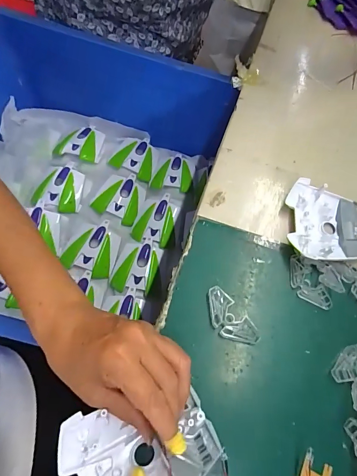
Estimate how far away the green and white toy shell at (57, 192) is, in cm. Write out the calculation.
Opposite edges: (32, 195), (79, 208)
Actual size ≈ 9.6 cm
Size in pixels = sqrt((79 - 32)^2 + (208 - 195)^2) = 49 px
Focal length ≈ 330 px
Depth = focal length * actual size / size in pixels = 330 * 9.6 / 49 = 64.7 cm
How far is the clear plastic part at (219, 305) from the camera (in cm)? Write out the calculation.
Opposite edges: (213, 286), (218, 330)
Actual size ≈ 4.6 cm
Size in pixels = sqrt((218 - 213)^2 + (330 - 286)^2) = 44 px
Depth = focal length * actual size / size in pixels = 330 * 4.6 / 44 = 34.5 cm
